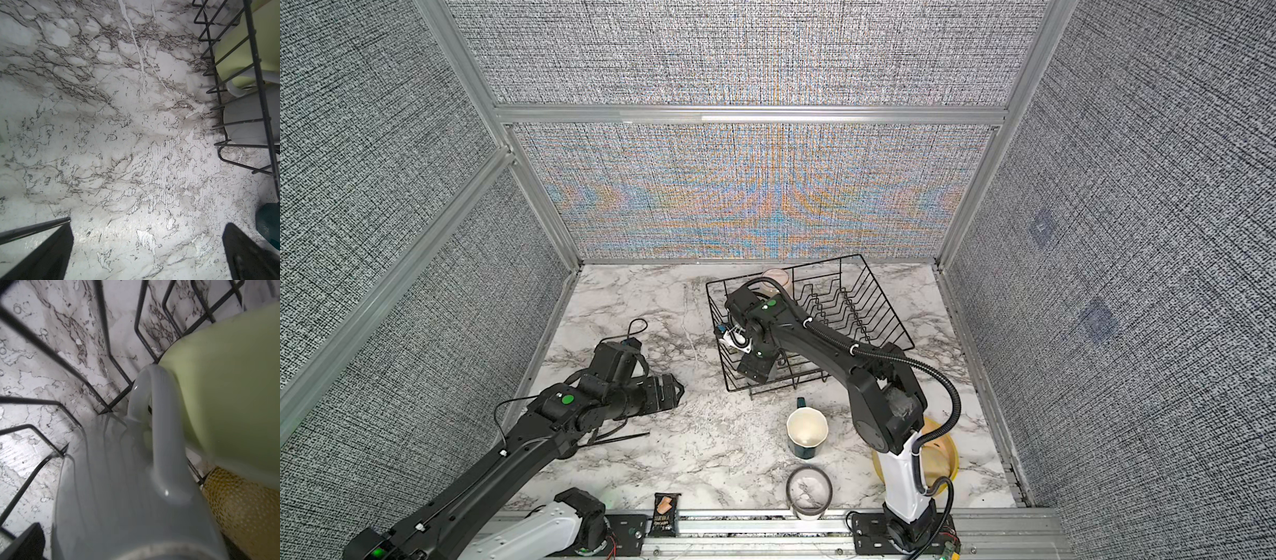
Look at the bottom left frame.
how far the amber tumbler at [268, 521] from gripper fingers About 0.097 m
